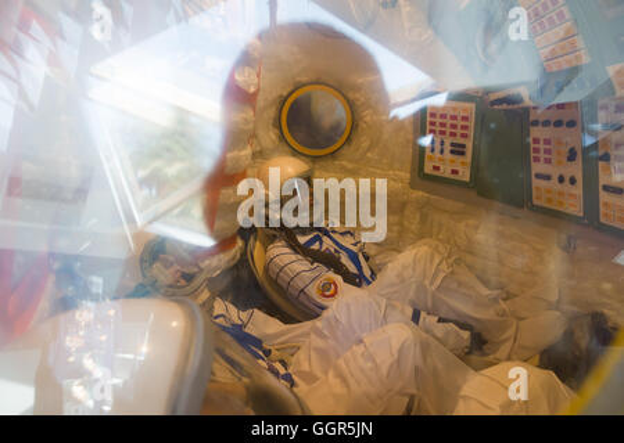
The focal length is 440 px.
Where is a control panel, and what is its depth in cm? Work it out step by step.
Position in the image: (558, 158)
Endpoints: (553, 105), (560, 212)
Apparent span = sqrt((560 - 553)^2 + (212 - 105)^2) = 107 px
Actual span ≈ 32.9 cm
Depth = focal length * actual span / apparent span = 440 * 32.9 / 107 = 135.3 cm
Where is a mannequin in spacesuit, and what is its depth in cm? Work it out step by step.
Position in the image: (411, 288)
Endpoints: (278, 238), (555, 341)
Apparent span = sqrt((555 - 278)^2 + (341 - 238)^2) = 296 px
Actual span ≈ 99.3 cm
Depth = focal length * actual span / apparent span = 440 * 99.3 / 296 = 147.6 cm
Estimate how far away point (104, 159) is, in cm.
122.9
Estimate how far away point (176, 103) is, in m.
1.384
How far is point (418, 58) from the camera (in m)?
1.747
